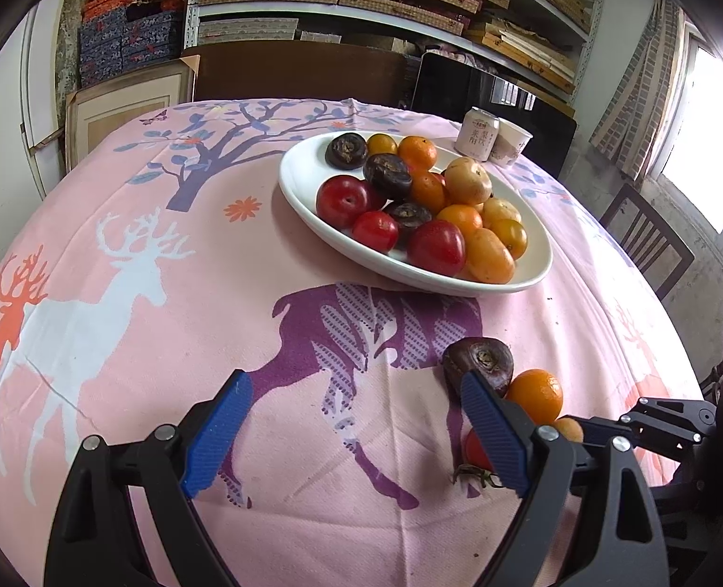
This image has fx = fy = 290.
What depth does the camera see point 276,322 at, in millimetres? 160 mm.
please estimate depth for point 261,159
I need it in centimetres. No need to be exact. 28 cm.
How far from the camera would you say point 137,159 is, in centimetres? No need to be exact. 25 cm.
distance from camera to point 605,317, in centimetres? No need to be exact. 23 cm.
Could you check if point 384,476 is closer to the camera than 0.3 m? Yes.
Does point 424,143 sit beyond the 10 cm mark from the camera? Yes.
